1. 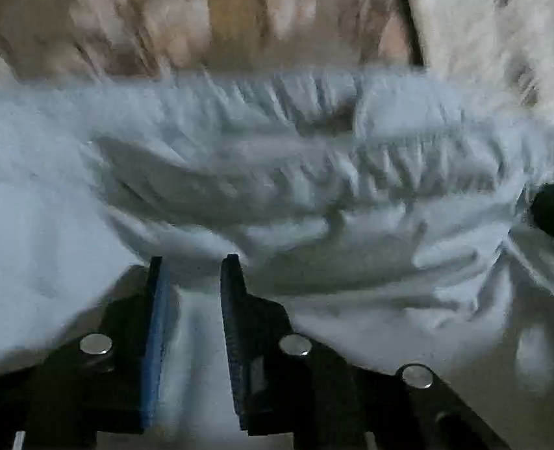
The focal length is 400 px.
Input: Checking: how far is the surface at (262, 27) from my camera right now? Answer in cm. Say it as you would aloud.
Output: Twenty-three centimetres.
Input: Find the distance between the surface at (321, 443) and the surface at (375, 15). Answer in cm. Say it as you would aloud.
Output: Twenty-seven centimetres.
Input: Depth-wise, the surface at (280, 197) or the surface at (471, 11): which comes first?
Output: The surface at (280, 197).
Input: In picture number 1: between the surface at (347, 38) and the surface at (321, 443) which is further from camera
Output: The surface at (347, 38).
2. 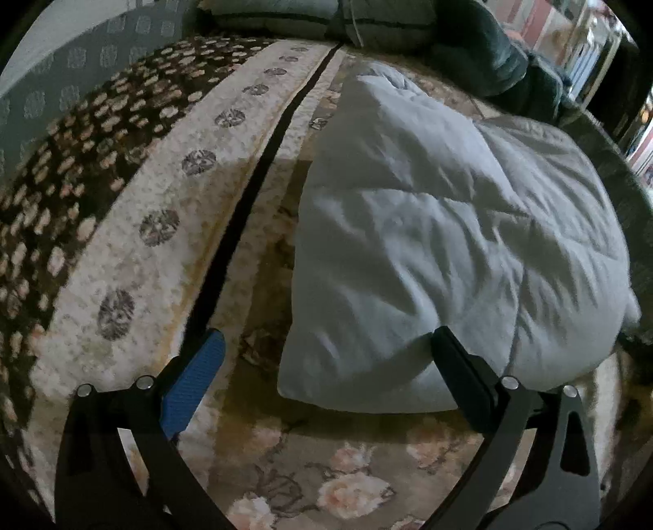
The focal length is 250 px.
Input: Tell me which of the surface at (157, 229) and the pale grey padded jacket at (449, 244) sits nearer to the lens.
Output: The pale grey padded jacket at (449, 244).
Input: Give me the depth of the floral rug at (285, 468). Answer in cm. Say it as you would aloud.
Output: Thirteen centimetres.
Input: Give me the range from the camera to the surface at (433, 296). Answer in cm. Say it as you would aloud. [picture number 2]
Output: Twelve centimetres.
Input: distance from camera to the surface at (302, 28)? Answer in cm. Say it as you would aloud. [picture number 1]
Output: Twenty-four centimetres.
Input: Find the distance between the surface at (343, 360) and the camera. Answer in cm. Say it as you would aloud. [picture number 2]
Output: Twelve centimetres.
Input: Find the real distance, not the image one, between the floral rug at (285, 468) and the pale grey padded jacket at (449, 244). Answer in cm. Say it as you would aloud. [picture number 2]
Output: Eighteen centimetres.
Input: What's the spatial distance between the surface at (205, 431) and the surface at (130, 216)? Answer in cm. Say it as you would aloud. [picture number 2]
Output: Twenty-one centimetres.
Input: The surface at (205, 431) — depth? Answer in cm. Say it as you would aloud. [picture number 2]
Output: Thirteen centimetres.
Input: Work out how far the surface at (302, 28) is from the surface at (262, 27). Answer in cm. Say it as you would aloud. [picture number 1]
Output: Three centimetres.
